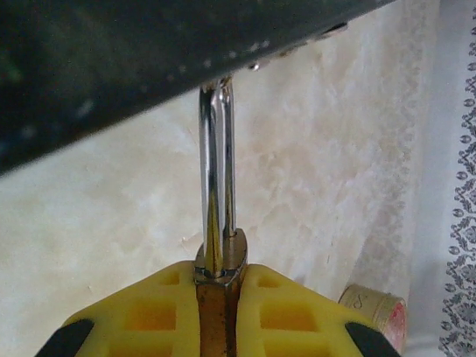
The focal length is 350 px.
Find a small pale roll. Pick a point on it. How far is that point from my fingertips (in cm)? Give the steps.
Where the fingertips would meet: at (218, 284), depth ≈ 9.4 cm
Small pale roll: at (374, 309), depth ≈ 28.1 cm
Ahead = object depth − fingertip depth = 28.1 − 9.4 = 18.7 cm
Right of the fingertips ≈ 13.0 cm
Down from the fingertips ≈ 9.0 cm
Straight-line distance = √(ahead² + right² + down²) = √(18.7² + 13.0² + 9.0²) = 24.5 cm
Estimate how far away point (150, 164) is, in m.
0.133
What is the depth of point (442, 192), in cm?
56.2
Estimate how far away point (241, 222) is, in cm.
18.1
